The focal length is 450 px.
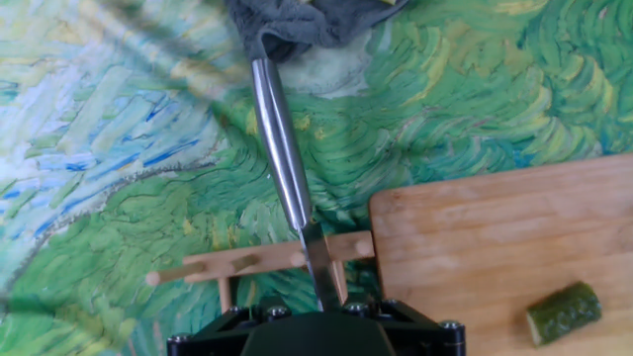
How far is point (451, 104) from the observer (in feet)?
1.279

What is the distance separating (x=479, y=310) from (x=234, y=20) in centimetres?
32.3

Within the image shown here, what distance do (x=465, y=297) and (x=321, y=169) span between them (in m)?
0.157

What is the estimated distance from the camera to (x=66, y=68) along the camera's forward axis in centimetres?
40.2

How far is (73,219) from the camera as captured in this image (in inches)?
15.36

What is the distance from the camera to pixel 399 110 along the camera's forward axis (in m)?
0.386

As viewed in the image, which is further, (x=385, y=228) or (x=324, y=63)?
(x=324, y=63)

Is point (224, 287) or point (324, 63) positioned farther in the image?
point (324, 63)

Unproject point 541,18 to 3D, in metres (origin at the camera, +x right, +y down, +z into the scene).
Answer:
(0.196, -0.148, 0.399)

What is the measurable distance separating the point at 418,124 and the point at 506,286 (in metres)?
0.151

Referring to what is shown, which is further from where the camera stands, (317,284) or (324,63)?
(324,63)

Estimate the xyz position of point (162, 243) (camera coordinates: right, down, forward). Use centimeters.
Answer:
(-13.7, 5.1, 38.7)

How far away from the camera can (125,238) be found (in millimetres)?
388

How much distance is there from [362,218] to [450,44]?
0.556ft

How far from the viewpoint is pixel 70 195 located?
392 mm

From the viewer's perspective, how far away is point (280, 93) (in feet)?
0.999

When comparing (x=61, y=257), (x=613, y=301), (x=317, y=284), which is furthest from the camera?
(x=61, y=257)

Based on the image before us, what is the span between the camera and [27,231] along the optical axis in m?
0.390

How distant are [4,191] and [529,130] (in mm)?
463

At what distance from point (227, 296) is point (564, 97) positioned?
0.336 m

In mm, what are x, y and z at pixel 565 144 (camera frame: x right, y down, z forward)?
(211, -34, 388)

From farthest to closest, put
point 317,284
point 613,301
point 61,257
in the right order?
point 61,257 > point 613,301 > point 317,284

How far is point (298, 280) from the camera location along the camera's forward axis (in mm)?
381
